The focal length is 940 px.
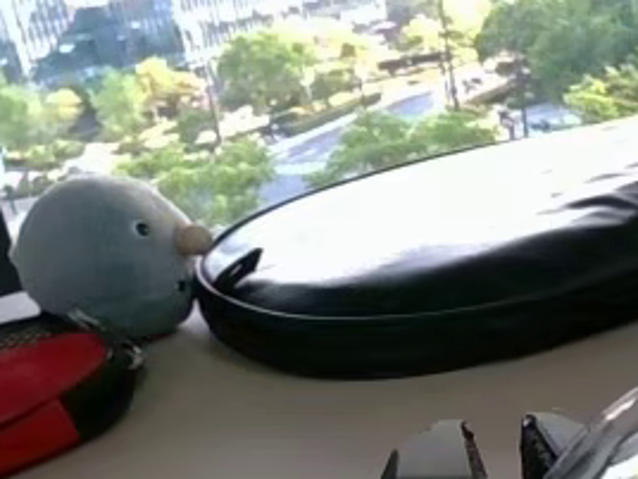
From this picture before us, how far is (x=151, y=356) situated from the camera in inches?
17.73

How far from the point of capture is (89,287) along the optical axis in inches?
16.48

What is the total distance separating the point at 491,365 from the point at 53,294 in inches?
7.67

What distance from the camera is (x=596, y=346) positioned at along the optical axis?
351 millimetres

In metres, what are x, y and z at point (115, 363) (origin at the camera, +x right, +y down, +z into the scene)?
(-0.077, 0.048, 0.373)

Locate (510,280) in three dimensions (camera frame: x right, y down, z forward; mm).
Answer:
(74, 15, 356)

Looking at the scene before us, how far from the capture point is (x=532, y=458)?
8.2 centimetres

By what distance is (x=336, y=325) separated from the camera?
0.36 meters

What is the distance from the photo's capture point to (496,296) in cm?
35.1

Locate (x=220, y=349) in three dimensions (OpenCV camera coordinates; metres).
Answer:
(-0.043, 0.050, 0.437)

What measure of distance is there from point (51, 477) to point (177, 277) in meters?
0.11

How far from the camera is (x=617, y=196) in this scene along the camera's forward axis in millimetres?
397

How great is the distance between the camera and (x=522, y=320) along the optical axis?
0.34 m

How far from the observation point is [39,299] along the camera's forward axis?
429mm
